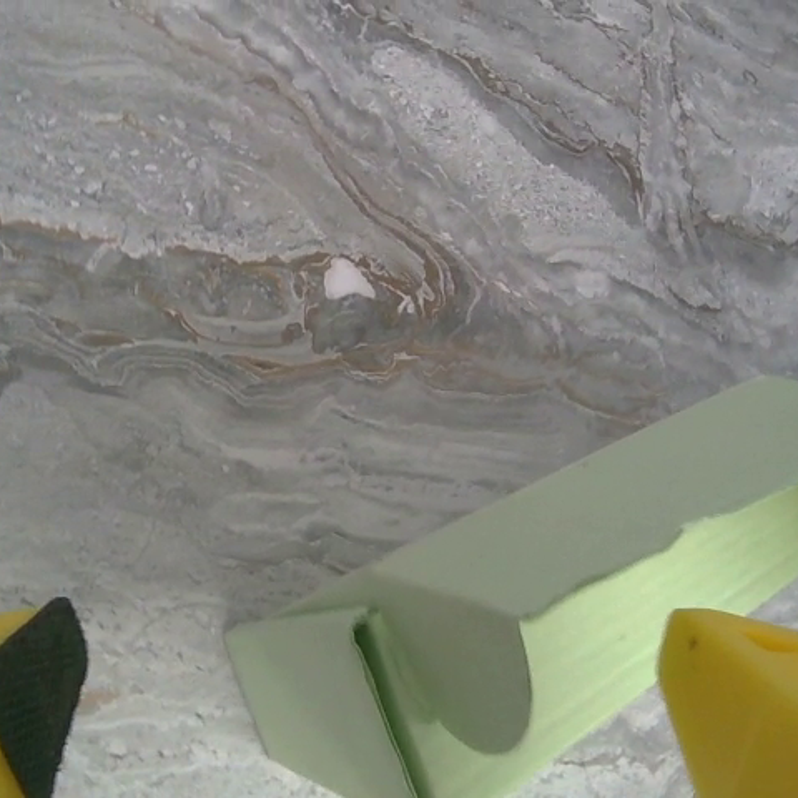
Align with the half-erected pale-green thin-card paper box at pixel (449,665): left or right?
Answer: right
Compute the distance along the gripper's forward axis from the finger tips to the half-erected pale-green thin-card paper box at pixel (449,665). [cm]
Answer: 0.8 cm
